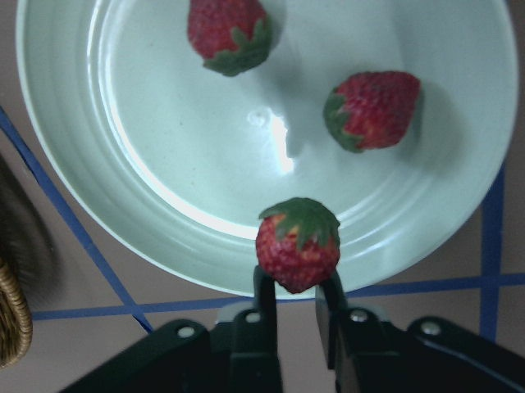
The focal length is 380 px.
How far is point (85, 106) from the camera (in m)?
0.17
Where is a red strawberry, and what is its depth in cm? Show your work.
Location: (369, 110)
Opposite edges: (323, 113), (413, 110)
Size in the image = √((413 − 323)² + (113 − 110)²) = 90 px
Real size ≈ 3.4 cm
Distance = focal length × real size ÷ size in the image = 380 × 3.4 ÷ 90 = 14.4 cm
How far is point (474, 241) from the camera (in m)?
0.20
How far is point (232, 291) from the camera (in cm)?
21.2
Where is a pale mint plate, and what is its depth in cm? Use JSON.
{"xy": [174, 151], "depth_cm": 19.0}
